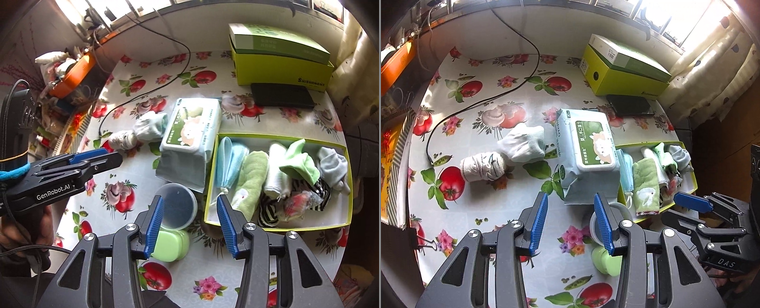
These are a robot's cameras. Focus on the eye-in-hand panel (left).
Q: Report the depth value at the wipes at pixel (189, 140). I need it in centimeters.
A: 22.3
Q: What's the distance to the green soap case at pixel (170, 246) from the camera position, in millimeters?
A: 179
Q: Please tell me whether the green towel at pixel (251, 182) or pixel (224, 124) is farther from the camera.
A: pixel (224, 124)
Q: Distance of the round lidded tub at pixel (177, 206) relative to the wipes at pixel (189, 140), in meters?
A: 0.101
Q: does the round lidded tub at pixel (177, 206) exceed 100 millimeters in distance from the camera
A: Yes
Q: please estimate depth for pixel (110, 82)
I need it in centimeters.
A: 43.5
